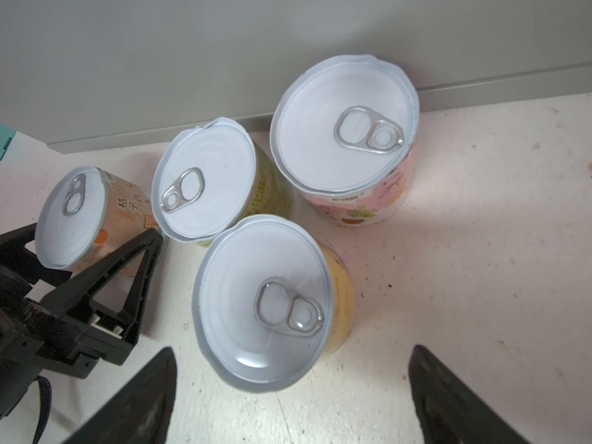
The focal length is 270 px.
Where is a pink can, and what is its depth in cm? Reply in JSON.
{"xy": [345, 121], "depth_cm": 13.6}
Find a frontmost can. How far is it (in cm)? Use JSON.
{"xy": [273, 296], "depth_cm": 12.6}
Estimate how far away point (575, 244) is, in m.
0.136
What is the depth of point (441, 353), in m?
0.145
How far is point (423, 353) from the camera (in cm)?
8.6
